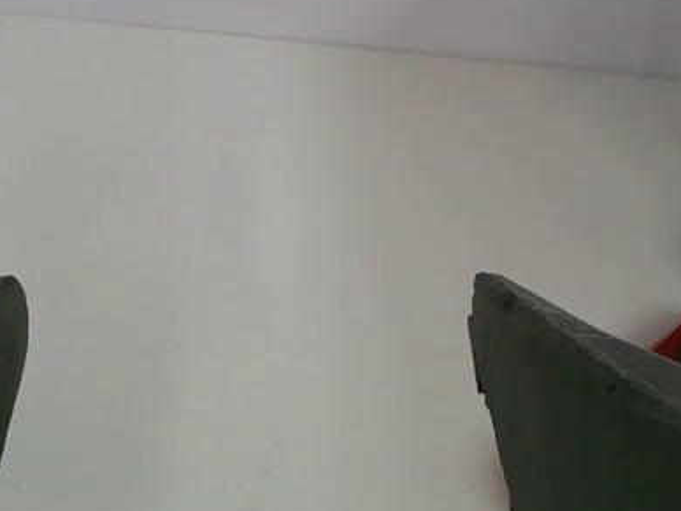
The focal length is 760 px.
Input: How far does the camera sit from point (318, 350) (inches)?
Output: It's roughly 19.1 in from the lens.
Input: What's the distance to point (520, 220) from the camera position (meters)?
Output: The camera is 0.608 m from point (520, 220).
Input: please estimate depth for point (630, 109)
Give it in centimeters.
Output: I'd say 75.4 cm.
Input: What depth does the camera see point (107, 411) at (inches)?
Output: That's 16.7 in.
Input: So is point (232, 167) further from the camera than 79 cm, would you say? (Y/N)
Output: N
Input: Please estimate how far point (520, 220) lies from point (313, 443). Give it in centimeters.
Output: ~26.6 cm
